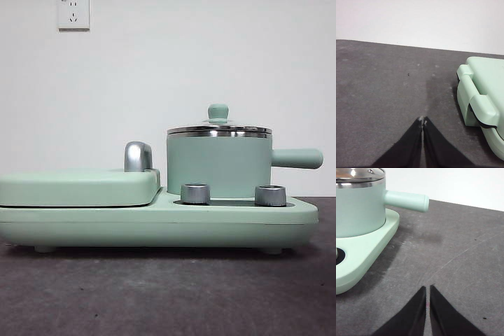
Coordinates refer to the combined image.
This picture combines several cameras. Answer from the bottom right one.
**At what distance from the camera does pixel (464, 282) appear? Reply in plain English.**
The range from the camera to pixel (464, 282) is 305 mm.

**does pixel (441, 289) sit further than 100 mm away from the lens**
Yes

**Could you figure out which of pixel (344, 333) and pixel (498, 220) is farther away? Reply in plain English.**
Of pixel (344, 333) and pixel (498, 220), the one with the larger depth is pixel (498, 220).

**which of pixel (361, 197) and pixel (423, 255) does the camera see from farther away
Reply in plain English.**
Of pixel (361, 197) and pixel (423, 255), the one sitting further away is pixel (423, 255).

